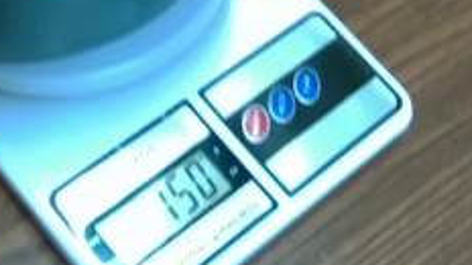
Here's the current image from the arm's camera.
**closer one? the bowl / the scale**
the bowl

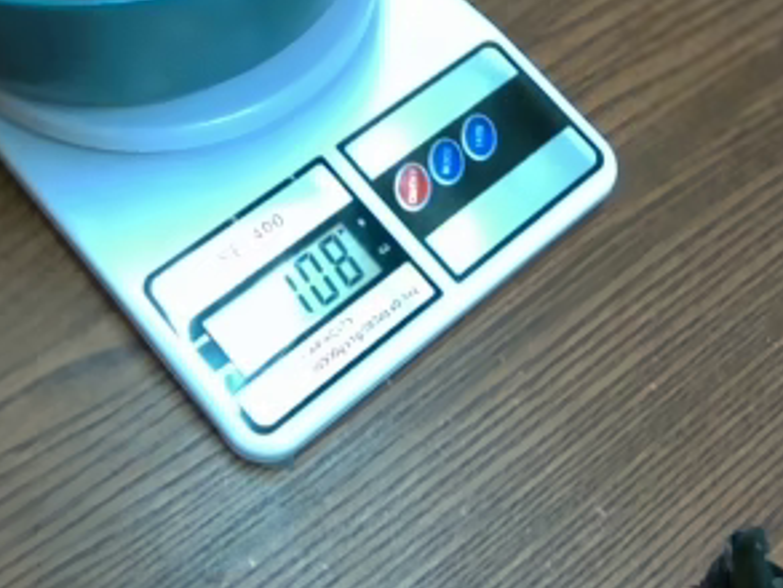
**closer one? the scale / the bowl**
the bowl

